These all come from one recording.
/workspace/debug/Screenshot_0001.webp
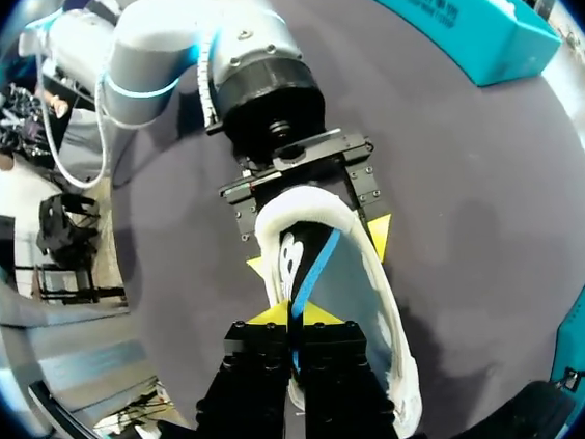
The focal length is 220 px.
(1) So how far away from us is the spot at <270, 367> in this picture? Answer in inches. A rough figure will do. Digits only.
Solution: 3
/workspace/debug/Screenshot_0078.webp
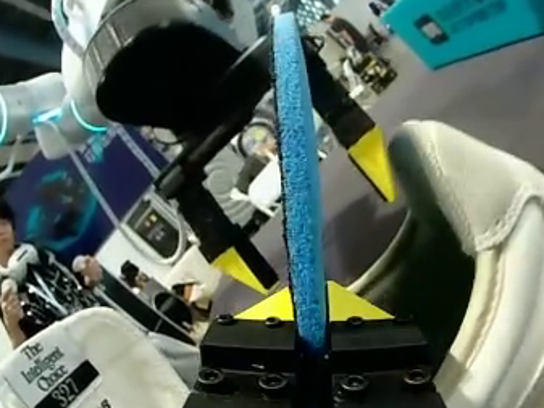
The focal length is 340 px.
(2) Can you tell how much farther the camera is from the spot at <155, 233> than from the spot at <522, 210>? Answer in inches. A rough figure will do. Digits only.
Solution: 176
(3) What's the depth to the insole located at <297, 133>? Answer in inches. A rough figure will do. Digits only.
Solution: 3
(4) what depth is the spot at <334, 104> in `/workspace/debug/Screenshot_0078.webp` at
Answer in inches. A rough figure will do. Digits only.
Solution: 7
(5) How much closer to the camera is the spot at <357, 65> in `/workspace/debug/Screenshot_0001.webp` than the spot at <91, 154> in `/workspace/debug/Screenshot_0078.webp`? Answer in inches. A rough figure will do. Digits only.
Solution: 57
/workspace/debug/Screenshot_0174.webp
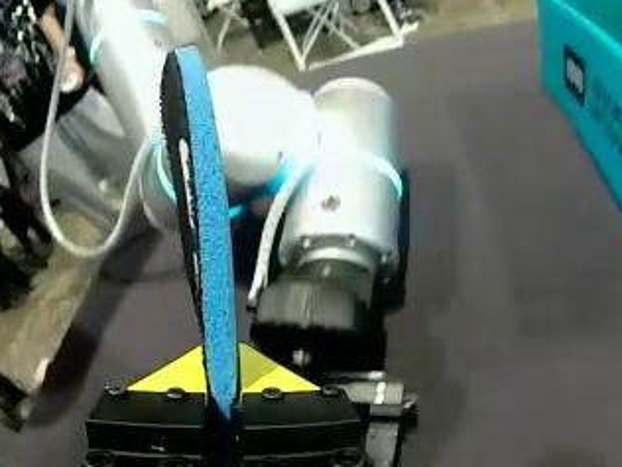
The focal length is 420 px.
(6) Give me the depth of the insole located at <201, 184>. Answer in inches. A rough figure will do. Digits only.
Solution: 3
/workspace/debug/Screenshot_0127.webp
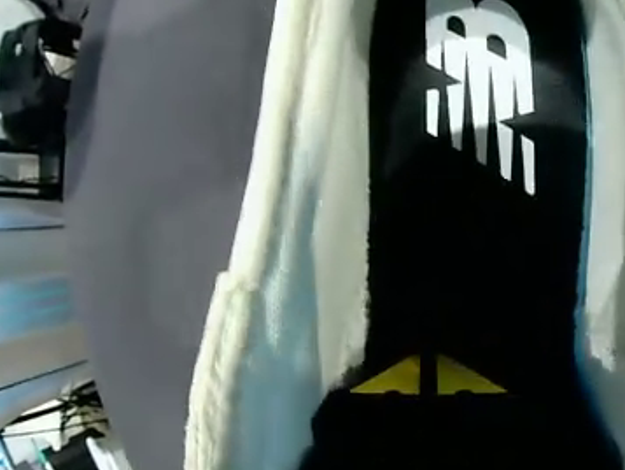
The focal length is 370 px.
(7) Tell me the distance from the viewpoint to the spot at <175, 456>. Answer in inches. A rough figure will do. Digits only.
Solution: 9
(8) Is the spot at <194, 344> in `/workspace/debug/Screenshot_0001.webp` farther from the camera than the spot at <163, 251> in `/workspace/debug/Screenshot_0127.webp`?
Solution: Yes.
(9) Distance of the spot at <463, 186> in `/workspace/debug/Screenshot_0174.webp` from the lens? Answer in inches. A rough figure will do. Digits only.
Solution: 17
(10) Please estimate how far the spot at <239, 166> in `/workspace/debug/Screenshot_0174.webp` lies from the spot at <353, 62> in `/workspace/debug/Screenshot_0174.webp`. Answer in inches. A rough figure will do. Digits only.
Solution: 19
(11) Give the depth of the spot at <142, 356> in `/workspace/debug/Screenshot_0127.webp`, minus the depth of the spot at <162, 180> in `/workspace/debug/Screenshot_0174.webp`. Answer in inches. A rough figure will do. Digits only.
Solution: -5
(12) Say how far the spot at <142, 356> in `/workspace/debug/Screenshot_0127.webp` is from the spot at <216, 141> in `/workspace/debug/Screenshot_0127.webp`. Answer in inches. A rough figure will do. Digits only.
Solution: 6
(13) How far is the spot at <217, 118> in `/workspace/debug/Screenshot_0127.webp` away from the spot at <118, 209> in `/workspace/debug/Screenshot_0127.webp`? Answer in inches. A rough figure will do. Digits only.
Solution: 4
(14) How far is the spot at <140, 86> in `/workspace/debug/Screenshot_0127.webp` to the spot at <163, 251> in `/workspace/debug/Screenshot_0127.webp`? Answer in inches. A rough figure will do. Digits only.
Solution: 4
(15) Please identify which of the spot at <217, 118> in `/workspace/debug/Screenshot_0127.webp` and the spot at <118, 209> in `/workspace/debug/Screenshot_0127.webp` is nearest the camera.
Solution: spot at <217, 118> in `/workspace/debug/Screenshot_0127.webp`
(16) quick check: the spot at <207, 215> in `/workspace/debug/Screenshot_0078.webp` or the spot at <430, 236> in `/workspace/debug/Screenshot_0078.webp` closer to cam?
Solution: spot at <430, 236> in `/workspace/debug/Screenshot_0078.webp`
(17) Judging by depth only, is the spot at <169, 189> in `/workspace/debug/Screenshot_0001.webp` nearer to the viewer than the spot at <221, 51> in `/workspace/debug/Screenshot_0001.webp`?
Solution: No.
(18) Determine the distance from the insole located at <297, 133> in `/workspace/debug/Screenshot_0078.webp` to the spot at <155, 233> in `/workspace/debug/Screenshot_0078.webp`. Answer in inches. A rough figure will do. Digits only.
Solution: 188
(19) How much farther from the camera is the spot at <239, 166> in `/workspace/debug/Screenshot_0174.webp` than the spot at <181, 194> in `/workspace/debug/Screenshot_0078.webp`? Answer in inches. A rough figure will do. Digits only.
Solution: 4
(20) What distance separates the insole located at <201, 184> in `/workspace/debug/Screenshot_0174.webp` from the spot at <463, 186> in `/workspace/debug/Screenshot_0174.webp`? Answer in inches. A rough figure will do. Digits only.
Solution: 15
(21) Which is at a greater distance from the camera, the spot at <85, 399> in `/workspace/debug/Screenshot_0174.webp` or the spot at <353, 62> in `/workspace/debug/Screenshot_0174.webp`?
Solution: spot at <353, 62> in `/workspace/debug/Screenshot_0174.webp`
